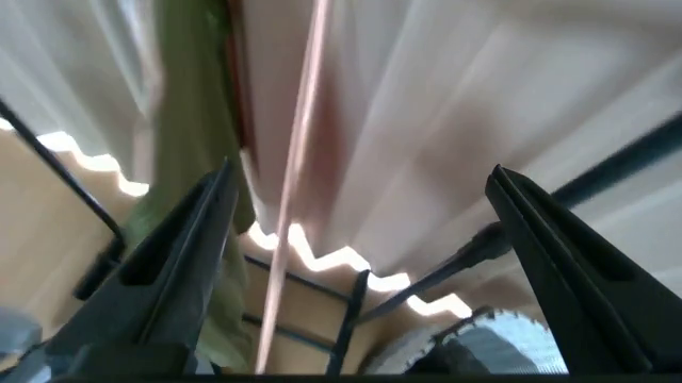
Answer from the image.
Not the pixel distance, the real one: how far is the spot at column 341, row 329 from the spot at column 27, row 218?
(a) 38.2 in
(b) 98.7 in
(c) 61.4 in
a
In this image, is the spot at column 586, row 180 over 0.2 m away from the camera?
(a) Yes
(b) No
a
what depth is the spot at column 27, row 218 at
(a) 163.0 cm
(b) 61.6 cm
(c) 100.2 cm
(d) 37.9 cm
c
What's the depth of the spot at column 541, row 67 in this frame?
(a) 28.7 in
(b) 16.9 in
b
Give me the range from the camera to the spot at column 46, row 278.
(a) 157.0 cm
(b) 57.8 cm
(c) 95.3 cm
c
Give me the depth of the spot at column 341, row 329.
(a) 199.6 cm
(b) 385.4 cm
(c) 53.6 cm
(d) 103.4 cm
d
